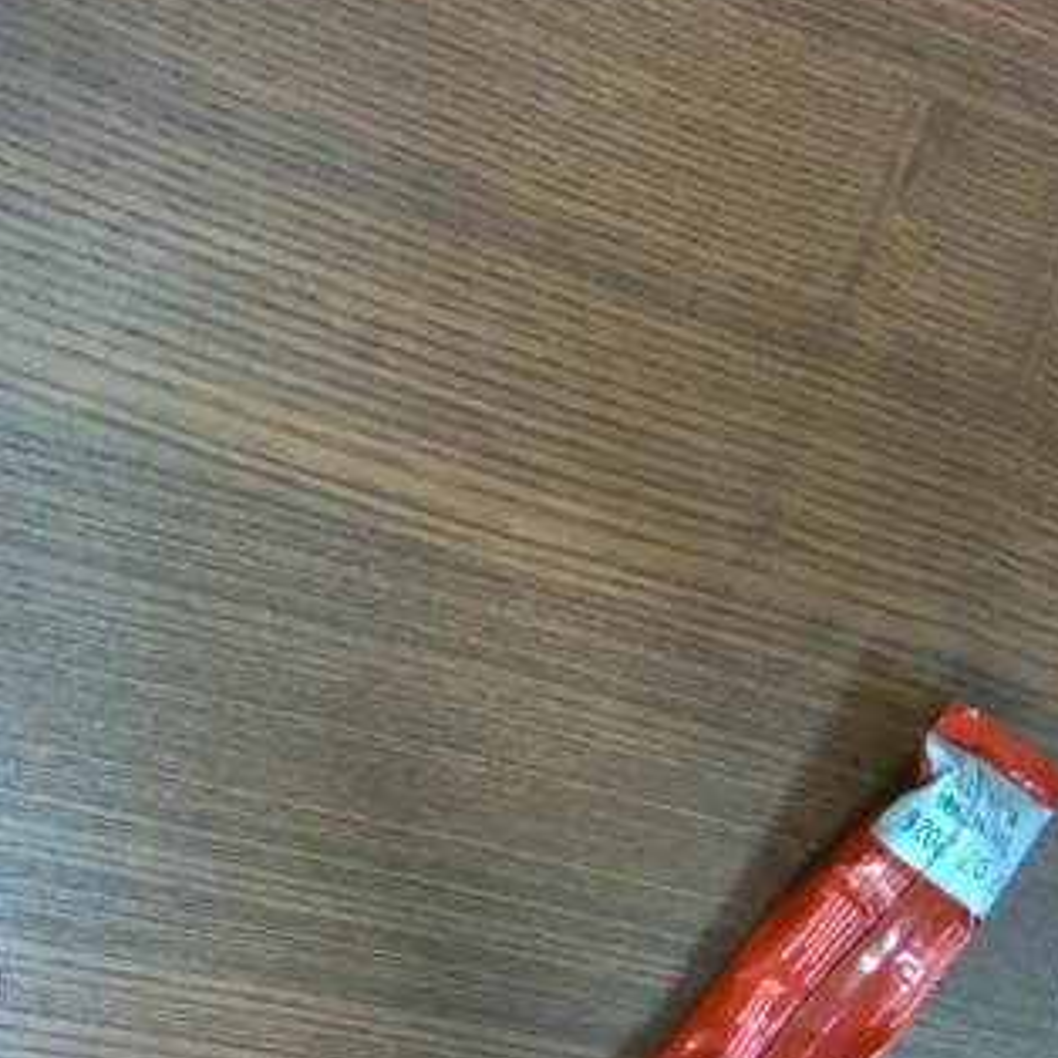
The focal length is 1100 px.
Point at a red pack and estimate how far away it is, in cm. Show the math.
Position in the image: (810, 1009)
Edge pixels: (768, 919), (906, 1028)
Size in the image = sqrt((906 - 768)^2 + (1028 - 919)^2) = 176 px
Real size ≈ 3.1 cm
Distance from the camera = focal length * real size / size in the image = 1100 * 3.1 / 176 = 19.4 cm
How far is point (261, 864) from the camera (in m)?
0.19
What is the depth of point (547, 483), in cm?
19.0
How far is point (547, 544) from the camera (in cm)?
19.1
